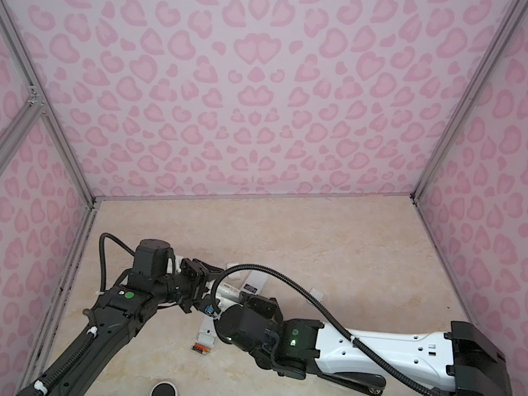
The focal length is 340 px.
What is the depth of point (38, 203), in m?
0.98
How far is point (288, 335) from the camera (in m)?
0.56
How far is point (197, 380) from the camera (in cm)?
83.9
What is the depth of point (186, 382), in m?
0.83
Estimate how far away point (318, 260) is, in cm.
105.8
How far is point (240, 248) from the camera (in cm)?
109.1
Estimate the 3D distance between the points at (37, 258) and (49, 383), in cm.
63.0
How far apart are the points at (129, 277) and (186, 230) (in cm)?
51.8
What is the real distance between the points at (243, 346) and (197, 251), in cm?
53.6
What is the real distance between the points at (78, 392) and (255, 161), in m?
0.87
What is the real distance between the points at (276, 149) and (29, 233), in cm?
76.7
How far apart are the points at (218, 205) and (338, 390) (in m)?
0.68
